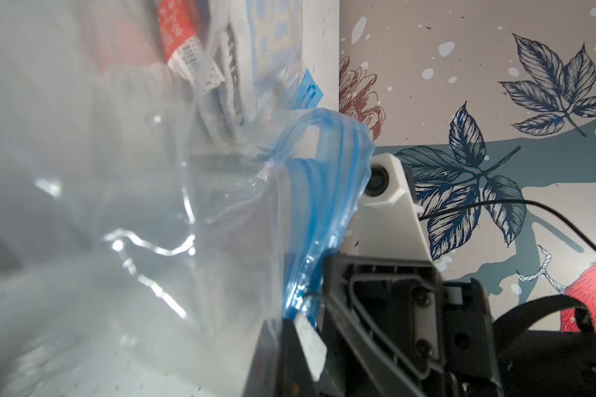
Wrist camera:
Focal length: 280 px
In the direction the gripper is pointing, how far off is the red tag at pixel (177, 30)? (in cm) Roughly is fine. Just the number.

6

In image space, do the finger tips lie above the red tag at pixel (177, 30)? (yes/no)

No

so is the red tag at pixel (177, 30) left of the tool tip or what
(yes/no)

Yes

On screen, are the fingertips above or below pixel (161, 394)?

Above

